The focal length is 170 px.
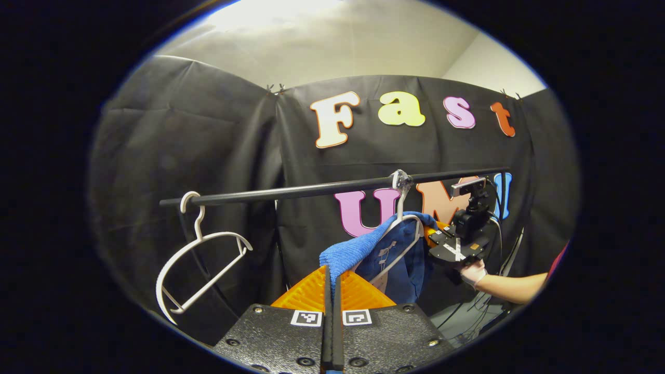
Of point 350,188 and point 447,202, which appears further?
point 447,202

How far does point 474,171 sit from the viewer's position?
0.27m

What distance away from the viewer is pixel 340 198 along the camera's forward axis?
776 mm

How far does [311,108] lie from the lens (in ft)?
2.44

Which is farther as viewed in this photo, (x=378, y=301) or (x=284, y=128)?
(x=284, y=128)

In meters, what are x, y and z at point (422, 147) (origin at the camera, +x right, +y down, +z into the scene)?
(0.391, -0.210, 0.628)

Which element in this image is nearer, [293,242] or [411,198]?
[411,198]

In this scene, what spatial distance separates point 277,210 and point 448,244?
768 mm

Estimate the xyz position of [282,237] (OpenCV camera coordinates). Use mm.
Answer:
(-277, 295, 843)

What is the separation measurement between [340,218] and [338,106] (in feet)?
2.04

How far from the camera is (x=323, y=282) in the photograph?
10.5 cm

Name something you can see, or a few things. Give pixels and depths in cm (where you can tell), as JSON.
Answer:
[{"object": "white hanger", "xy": [402, 244]}, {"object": "black cloth wall", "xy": [208, 145], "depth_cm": 44.8}, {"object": "blue garment", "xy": [363, 246]}, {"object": "black rail", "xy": [311, 189], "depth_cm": 22.0}]

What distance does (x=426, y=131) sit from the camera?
617mm

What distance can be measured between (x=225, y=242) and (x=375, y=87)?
3.367 ft

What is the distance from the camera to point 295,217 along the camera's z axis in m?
0.84

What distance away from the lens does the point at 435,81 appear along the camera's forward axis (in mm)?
580

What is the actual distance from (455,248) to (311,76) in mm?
1106

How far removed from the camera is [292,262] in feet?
2.81
